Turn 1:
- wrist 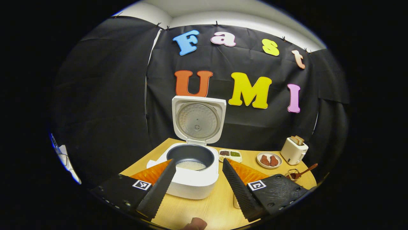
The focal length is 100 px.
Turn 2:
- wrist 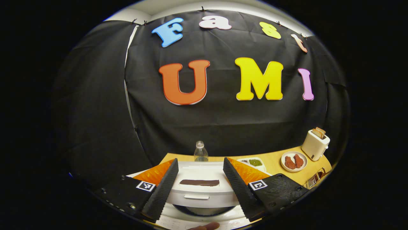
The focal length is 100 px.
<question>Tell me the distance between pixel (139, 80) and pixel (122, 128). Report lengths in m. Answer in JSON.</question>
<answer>{"value_m": 0.390}</answer>
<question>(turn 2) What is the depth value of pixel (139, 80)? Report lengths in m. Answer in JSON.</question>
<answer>{"value_m": 0.534}</answer>
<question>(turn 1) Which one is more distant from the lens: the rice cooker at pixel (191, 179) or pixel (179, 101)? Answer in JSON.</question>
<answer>{"value": "pixel (179, 101)"}</answer>
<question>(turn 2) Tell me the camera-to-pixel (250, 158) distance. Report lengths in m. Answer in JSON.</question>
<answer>{"value_m": 0.485}</answer>
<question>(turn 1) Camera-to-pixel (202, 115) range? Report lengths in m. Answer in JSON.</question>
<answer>{"value_m": 0.413}</answer>
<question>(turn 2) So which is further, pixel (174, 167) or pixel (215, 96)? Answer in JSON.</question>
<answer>{"value": "pixel (215, 96)"}</answer>
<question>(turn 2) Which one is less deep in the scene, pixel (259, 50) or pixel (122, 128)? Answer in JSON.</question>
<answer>{"value": "pixel (259, 50)"}</answer>
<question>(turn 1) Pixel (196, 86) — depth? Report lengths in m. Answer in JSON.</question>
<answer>{"value_m": 0.760}</answer>
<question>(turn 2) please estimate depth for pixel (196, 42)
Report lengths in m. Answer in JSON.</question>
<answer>{"value_m": 0.458}</answer>
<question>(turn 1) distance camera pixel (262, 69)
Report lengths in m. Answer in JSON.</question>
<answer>{"value_m": 0.650}</answer>
